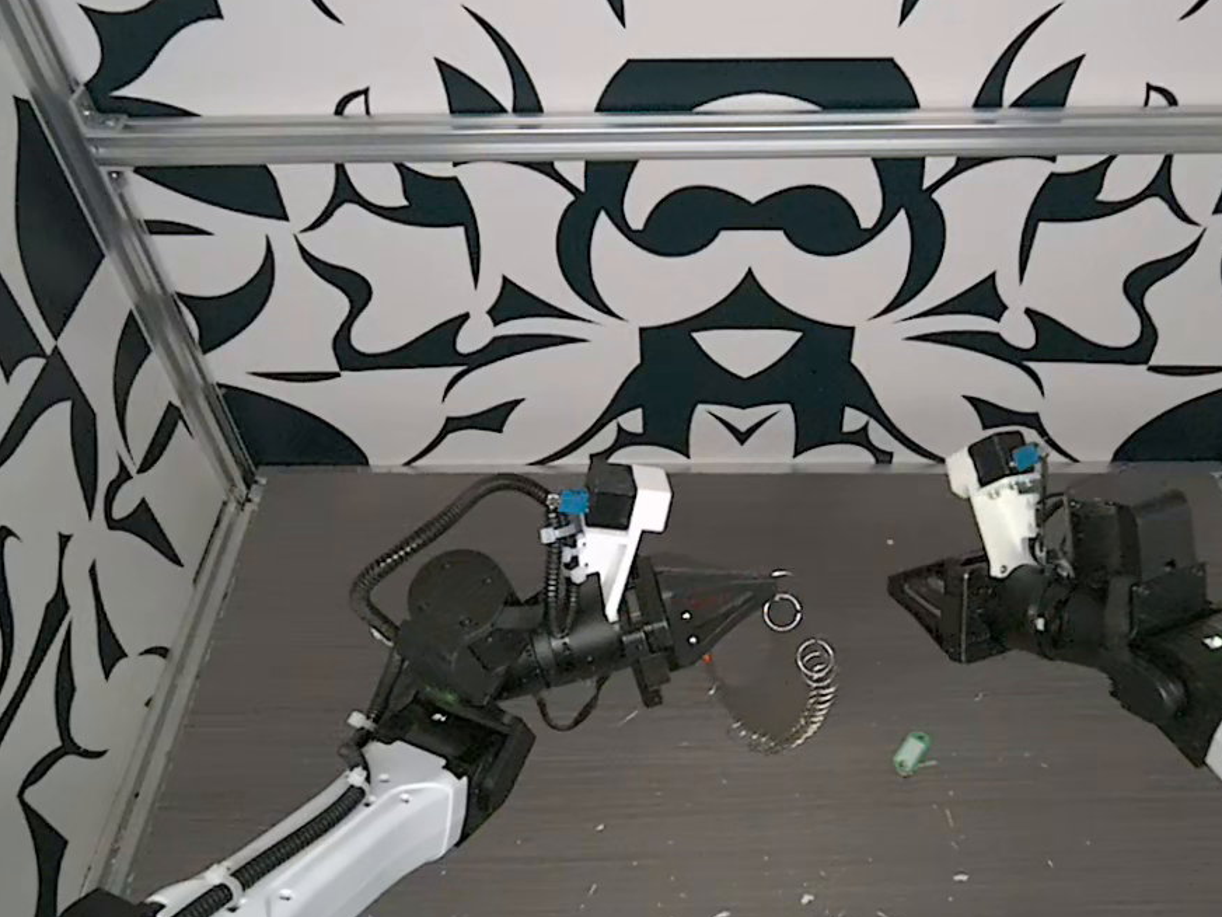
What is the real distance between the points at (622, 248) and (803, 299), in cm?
19.7
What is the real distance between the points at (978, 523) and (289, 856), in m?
0.462
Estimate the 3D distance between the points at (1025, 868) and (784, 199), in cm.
66.1
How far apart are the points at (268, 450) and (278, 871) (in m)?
0.902
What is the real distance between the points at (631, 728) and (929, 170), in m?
0.605
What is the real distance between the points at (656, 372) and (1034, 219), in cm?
42.2
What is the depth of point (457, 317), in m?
1.137
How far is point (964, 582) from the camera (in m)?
0.677
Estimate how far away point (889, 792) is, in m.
0.979
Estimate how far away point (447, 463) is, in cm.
127.5
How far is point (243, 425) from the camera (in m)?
1.231
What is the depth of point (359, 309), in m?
1.121
